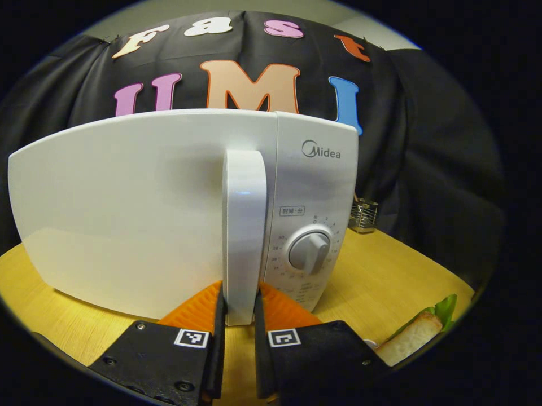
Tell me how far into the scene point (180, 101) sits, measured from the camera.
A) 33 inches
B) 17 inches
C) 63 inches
B) 17 inches
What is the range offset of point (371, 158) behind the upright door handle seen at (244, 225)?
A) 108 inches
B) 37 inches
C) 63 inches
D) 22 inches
D) 22 inches
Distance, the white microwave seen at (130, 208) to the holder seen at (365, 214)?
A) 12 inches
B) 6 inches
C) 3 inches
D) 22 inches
D) 22 inches
